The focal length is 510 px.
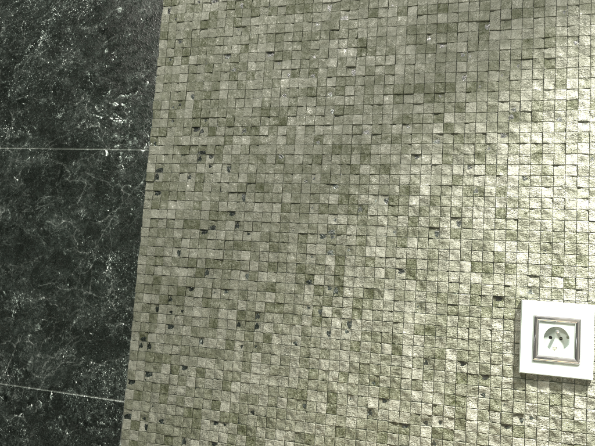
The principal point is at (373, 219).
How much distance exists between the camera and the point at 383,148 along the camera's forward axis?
3.31 ft

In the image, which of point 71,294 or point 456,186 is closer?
point 456,186

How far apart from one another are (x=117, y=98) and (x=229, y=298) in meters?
0.54

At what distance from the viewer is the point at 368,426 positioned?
0.96 m

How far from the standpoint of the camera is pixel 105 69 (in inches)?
46.8

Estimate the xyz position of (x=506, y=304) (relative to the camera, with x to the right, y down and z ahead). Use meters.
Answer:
(0.24, 0.15, 0.93)

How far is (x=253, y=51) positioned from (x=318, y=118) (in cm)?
22

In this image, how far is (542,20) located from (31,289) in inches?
49.3

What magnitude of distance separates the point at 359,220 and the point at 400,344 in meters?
0.25

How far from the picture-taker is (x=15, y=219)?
1.20m

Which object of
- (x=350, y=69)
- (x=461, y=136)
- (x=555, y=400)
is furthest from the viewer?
(x=350, y=69)

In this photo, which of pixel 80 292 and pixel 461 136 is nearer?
pixel 461 136

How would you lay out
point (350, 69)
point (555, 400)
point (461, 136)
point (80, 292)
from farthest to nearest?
1. point (80, 292)
2. point (350, 69)
3. point (461, 136)
4. point (555, 400)

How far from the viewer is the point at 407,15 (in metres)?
1.03

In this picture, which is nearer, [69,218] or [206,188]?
[206,188]

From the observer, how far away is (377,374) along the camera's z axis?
96 cm

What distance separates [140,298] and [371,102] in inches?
25.6

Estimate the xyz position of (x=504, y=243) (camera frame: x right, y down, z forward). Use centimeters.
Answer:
(24, 5, 94)

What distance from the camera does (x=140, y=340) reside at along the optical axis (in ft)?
3.58

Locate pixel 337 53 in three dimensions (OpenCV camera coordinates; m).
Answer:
(-0.07, -0.34, 1.06)

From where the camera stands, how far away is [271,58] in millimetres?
1091

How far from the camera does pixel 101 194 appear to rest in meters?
1.15

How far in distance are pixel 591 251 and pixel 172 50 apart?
98 cm
